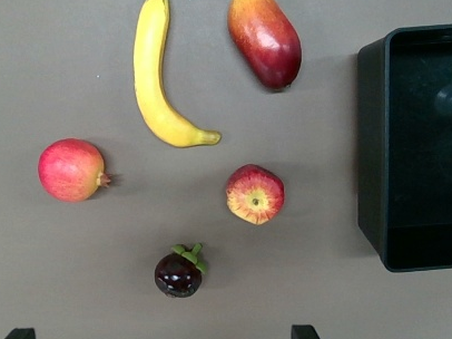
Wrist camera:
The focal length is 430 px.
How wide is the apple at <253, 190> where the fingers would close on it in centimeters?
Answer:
7.1 cm
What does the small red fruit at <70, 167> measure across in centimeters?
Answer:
7.9 cm
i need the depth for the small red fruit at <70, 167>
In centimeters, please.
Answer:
51.2 cm
